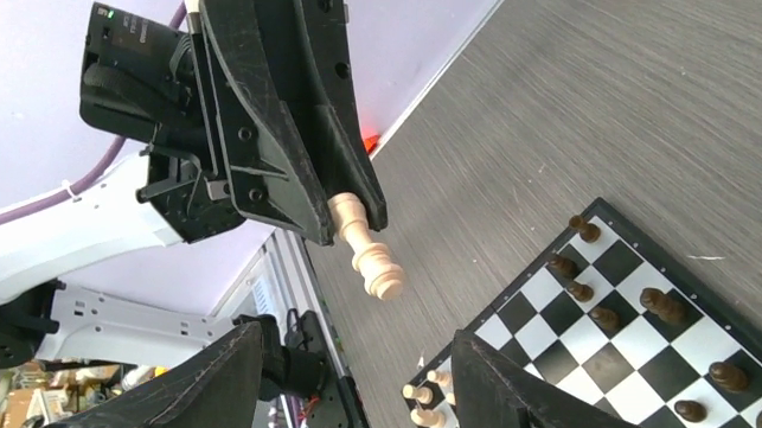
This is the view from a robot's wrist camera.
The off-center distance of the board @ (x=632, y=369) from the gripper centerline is 21.2 cm right.
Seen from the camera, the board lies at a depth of 39.8 cm.
